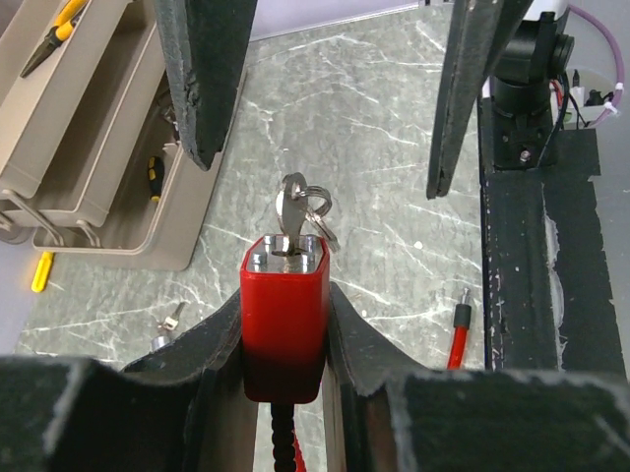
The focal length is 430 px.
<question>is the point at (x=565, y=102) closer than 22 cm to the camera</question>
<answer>No</answer>
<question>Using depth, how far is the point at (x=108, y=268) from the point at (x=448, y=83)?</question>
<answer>Straight line: 70 cm.</answer>
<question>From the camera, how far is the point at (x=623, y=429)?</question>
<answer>The depth is 3 cm.</answer>
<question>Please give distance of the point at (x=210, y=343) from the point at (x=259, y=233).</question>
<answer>I'd say 53 cm.</answer>
